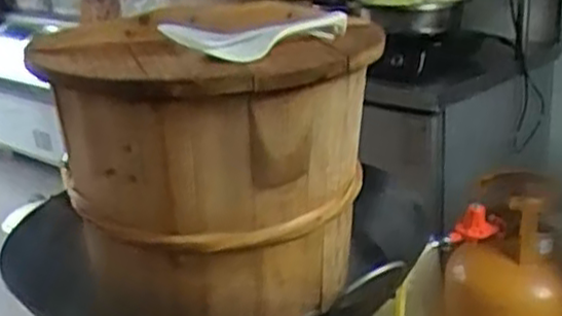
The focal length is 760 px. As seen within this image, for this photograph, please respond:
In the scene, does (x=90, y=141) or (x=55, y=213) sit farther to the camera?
(x=55, y=213)

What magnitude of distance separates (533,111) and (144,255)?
159.2cm

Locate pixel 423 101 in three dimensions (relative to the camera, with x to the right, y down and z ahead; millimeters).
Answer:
(382, -152, 2017)

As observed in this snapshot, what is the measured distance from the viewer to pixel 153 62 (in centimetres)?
84.5

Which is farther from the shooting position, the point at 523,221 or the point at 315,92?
the point at 523,221

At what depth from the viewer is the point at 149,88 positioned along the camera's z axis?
78.5cm

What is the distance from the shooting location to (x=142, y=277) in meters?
0.940

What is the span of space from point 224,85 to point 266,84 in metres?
0.047

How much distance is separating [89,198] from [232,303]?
0.210 meters

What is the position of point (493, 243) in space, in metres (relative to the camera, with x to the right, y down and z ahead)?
(0.457, 0.183, 1.606)

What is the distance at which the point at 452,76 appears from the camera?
6.844ft

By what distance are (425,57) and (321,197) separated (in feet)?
4.454

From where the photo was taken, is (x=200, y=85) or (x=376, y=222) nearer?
(x=200, y=85)

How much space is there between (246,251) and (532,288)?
835 millimetres

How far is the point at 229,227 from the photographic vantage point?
2.769 ft

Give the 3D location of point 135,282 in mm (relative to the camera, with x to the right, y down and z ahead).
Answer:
(-180, 154, 951)

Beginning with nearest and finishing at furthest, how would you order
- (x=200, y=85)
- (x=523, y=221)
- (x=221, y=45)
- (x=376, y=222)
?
(x=200, y=85)
(x=221, y=45)
(x=376, y=222)
(x=523, y=221)

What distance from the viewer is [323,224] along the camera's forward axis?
0.922 meters

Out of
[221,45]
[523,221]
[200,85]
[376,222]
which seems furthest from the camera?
[523,221]

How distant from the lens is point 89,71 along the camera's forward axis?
0.812 metres

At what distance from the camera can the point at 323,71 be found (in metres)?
0.808

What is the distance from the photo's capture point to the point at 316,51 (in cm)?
90.6

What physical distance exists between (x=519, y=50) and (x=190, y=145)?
6.825 ft
